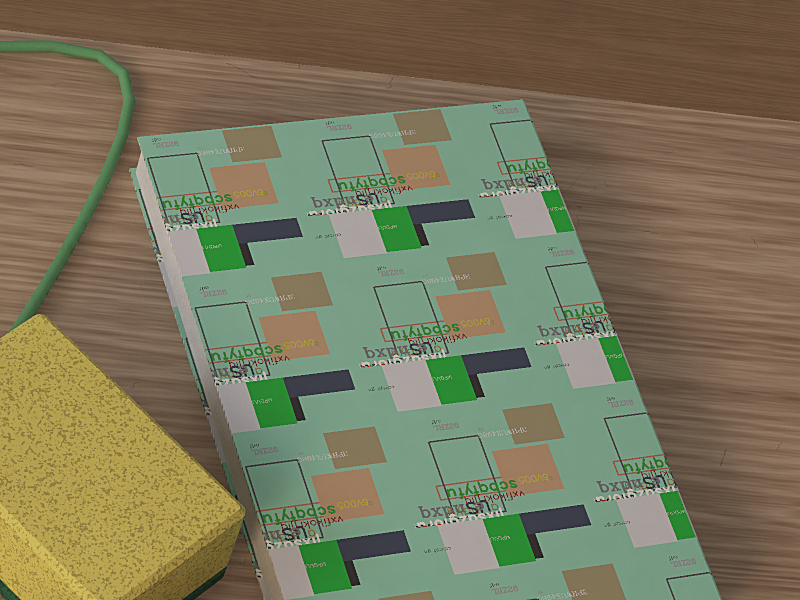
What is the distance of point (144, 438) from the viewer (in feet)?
3.194

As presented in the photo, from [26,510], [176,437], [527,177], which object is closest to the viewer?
[26,510]

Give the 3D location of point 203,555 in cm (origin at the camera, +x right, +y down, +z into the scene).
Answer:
(-5.6, 7.3, 96.4)

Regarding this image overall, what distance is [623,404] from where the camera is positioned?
1045mm

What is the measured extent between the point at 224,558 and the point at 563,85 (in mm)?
1343

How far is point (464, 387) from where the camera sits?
3.397 ft

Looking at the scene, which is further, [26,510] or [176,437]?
[176,437]

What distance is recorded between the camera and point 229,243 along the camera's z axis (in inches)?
41.26

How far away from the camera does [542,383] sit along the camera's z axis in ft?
3.422

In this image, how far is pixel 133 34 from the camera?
2237 millimetres

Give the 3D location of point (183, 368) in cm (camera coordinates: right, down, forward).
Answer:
(-6.7, 2.1, 103.7)

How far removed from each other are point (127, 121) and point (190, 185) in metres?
0.041

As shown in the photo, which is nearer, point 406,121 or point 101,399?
point 101,399

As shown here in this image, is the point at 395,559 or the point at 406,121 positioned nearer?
the point at 395,559

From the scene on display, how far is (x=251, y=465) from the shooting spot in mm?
1001

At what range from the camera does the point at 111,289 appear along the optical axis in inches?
41.30

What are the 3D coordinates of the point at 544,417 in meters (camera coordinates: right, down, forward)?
(0.045, 0.036, 1.036)

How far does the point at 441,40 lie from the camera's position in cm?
229.5

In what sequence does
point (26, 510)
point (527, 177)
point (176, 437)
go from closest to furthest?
point (26, 510)
point (176, 437)
point (527, 177)

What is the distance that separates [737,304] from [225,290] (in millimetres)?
177

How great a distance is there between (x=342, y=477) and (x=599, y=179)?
6.71 inches

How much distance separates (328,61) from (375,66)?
0.106ft

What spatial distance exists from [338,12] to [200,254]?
126.0cm
